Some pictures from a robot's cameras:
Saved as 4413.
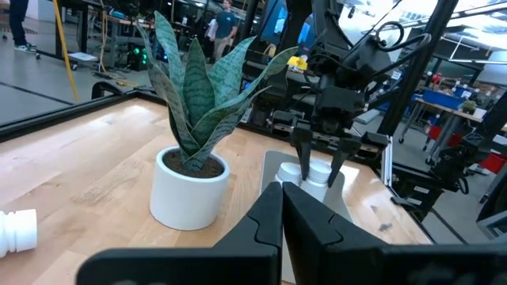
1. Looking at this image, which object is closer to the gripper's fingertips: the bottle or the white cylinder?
white cylinder
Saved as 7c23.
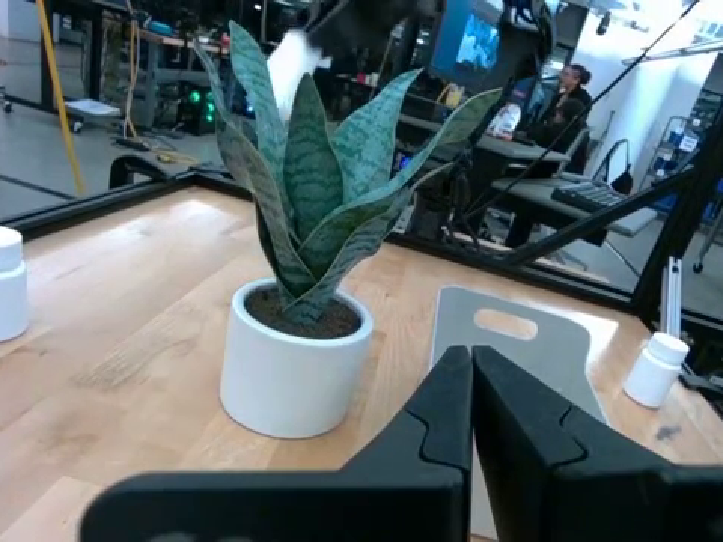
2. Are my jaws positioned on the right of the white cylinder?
Yes.
